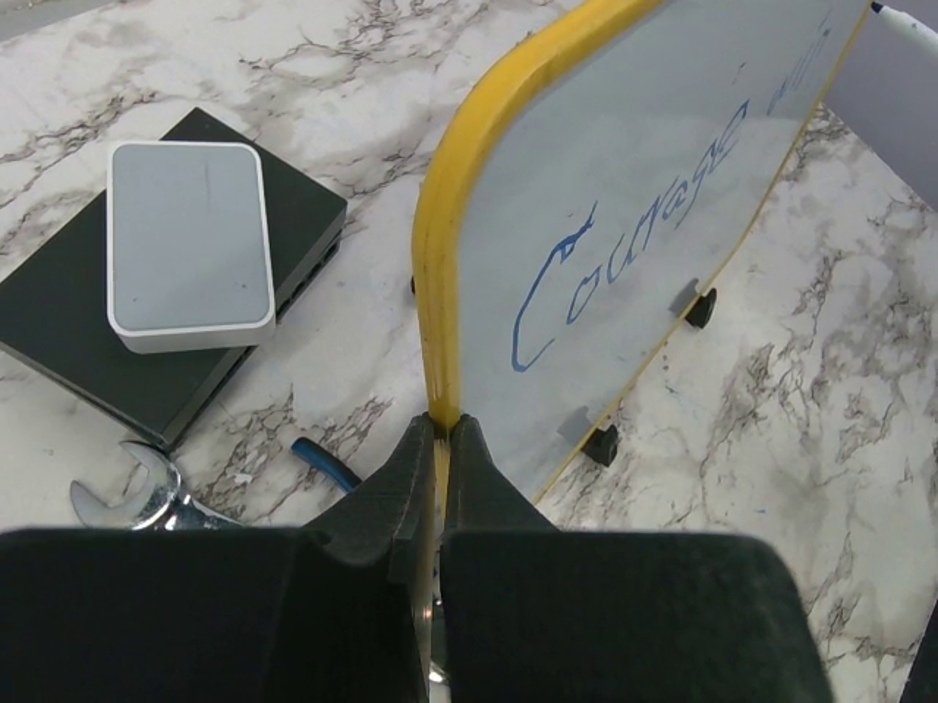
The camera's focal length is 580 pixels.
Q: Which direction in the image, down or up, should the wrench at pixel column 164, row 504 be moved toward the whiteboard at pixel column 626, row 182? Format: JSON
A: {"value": "up"}
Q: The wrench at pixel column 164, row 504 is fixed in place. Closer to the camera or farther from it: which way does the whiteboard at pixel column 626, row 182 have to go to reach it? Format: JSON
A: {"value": "farther"}
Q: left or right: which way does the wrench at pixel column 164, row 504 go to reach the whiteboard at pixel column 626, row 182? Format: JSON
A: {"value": "right"}
